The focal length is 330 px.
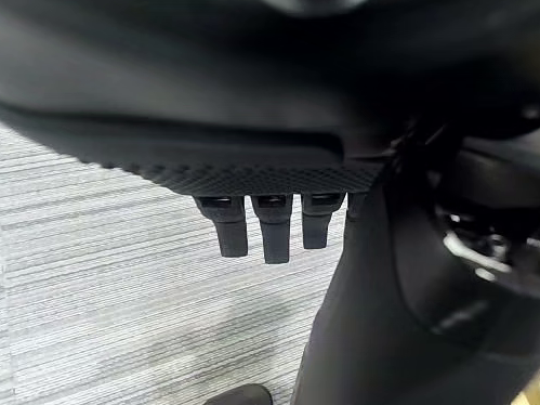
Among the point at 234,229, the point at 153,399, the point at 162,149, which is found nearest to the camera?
the point at 162,149

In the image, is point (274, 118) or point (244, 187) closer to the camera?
point (274, 118)

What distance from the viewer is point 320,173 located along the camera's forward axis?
0.263 feet

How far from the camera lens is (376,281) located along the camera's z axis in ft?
0.213

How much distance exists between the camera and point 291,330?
1.706ft

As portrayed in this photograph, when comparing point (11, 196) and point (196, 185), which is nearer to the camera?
point (196, 185)

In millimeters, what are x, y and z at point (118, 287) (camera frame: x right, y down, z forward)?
(-228, 130, 515)

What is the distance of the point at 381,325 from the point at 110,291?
1.740 ft

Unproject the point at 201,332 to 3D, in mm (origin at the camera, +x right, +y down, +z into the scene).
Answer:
(-104, 202, 504)

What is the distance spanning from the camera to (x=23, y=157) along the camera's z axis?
0.565m

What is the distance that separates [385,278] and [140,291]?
51.9 cm

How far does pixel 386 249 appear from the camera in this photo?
0.063 metres

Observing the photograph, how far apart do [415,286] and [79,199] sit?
0.593 metres

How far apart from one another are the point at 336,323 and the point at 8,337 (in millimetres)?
576

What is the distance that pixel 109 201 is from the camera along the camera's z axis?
557 millimetres

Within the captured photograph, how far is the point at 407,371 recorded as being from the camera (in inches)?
2.44

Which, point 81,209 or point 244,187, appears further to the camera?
point 81,209

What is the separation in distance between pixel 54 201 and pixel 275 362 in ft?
1.396

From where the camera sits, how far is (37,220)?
53.4 centimetres

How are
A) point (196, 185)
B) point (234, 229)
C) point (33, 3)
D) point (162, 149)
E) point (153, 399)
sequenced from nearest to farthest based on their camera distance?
point (33, 3) < point (162, 149) < point (196, 185) < point (234, 229) < point (153, 399)

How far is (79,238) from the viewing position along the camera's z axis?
532 mm

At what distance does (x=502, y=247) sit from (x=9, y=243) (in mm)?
631

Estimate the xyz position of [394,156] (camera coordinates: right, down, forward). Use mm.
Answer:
(26, -9, 66)
